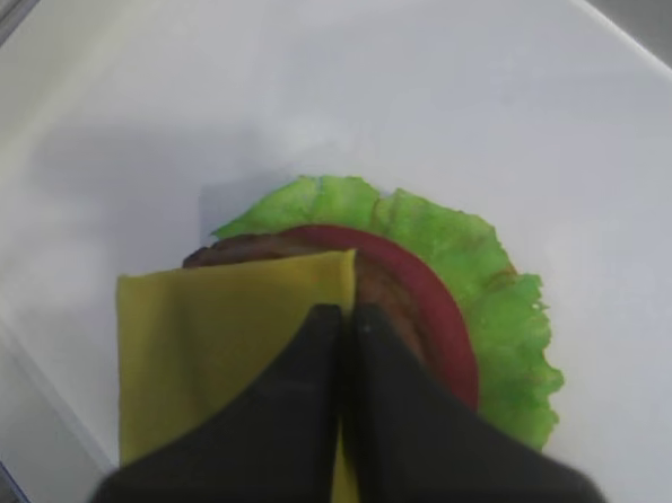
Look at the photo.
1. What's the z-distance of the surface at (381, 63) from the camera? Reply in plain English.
Along the camera's viewing axis, the surface at (381, 63) is 7.5 in out.
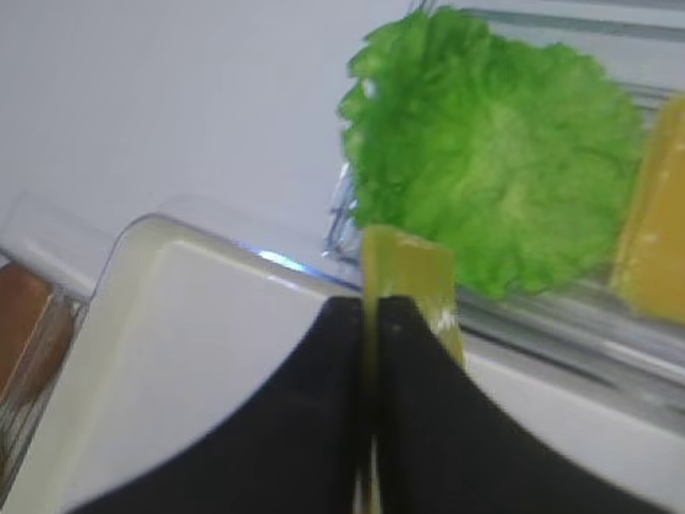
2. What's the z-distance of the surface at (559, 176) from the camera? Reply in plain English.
Along the camera's viewing axis, the surface at (559, 176) is 11.3 in out.
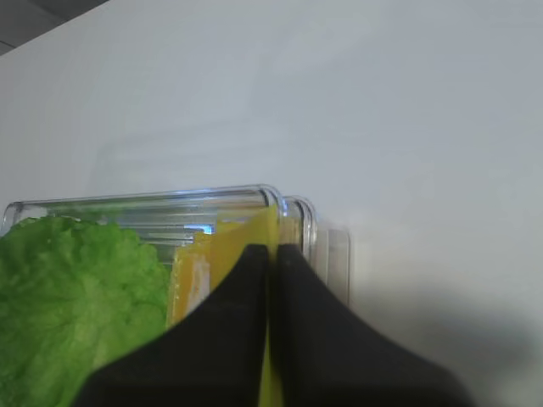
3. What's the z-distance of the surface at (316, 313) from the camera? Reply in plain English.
Along the camera's viewing axis, the surface at (316, 313) is 3.1 in out.
